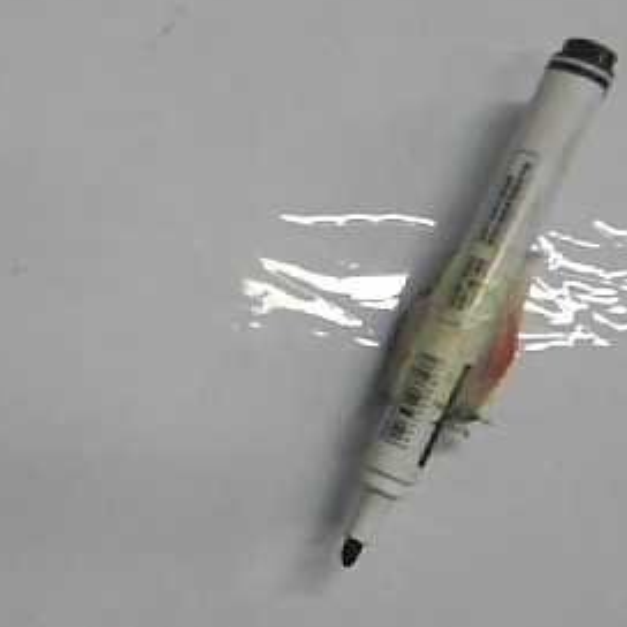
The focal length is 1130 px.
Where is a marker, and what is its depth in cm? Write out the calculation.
Location: (457, 340)
Endpoints: (346, 536), (615, 60)
Size in the image = √((615 - 346)² + (536 - 60)²) = 547 px
Physical size ≈ 12.9 cm
Distance from the camera = focal length · physical size / size in the image = 1130 · 12.9 / 547 = 26.6 cm
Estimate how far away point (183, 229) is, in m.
0.293
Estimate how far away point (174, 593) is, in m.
0.306
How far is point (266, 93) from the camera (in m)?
0.289
